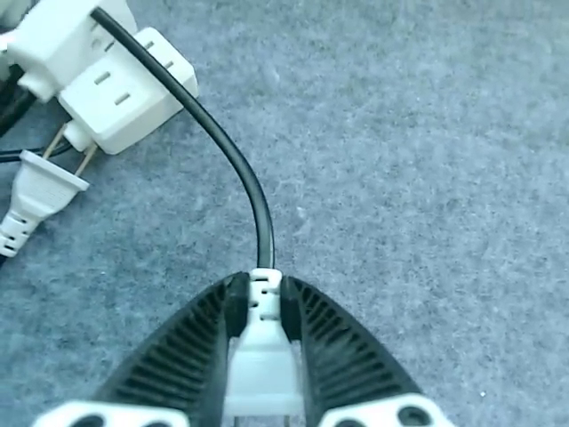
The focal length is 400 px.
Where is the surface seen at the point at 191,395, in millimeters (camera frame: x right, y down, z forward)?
(-21, 37, 82)

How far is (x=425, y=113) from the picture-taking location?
0.656 feet

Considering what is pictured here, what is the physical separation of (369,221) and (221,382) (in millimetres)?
105

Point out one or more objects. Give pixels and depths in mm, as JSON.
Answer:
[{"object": "white plug", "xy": [258, 355], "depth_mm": 105}, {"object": "loose plug", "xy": [40, 191], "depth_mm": 151}]

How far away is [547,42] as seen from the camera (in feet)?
0.735

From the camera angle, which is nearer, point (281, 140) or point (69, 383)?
point (69, 383)

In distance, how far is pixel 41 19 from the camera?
14.6 cm

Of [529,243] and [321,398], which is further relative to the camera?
[529,243]

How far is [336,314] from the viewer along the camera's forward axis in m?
0.107

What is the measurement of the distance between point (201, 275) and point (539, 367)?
0.484ft

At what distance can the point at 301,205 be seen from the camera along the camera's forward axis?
0.581 feet

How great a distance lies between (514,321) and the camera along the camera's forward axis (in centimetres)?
17.5

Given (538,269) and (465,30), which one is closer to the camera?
(538,269)

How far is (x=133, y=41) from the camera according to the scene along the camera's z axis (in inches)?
5.91

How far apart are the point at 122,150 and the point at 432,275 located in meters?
0.145

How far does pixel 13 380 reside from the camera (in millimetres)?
144

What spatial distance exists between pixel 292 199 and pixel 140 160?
0.068 metres

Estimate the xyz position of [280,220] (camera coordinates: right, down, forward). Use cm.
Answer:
(-0.7, 0.3, 17.4)
